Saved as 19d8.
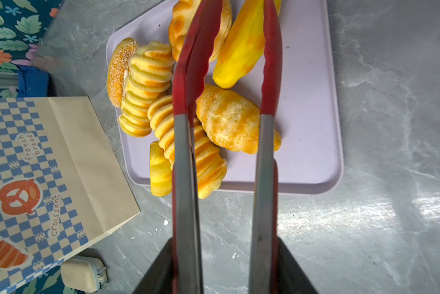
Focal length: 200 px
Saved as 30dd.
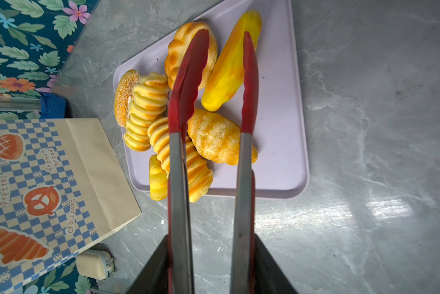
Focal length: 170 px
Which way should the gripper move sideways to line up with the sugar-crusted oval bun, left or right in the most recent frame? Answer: Left
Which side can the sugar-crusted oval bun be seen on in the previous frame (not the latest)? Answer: Left
